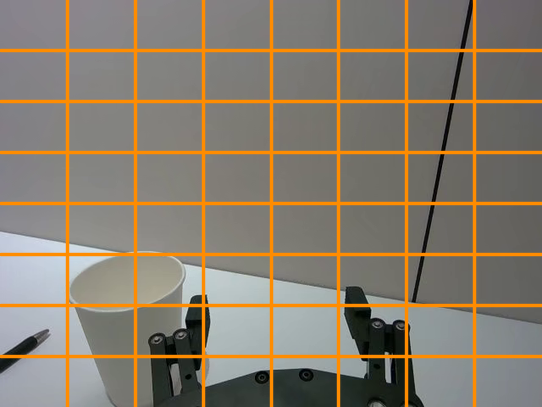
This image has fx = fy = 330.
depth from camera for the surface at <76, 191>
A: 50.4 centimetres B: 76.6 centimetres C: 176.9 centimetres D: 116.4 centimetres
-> A
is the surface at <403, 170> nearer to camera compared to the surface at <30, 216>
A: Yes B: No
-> A
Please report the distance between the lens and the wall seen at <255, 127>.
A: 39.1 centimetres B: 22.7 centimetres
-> A
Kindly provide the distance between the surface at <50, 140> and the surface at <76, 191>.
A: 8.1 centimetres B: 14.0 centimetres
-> A
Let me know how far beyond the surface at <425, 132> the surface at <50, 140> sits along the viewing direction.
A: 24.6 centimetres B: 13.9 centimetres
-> B
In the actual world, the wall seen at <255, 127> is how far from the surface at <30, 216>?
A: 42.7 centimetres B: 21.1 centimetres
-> A
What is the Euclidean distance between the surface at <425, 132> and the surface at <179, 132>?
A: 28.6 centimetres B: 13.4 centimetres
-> A
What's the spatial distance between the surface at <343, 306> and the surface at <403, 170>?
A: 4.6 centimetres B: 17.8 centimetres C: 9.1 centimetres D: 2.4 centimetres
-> B
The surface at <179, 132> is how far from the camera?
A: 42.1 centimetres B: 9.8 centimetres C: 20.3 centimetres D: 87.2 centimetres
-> A
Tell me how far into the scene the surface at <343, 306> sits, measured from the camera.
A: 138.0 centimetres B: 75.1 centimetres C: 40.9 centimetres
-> C
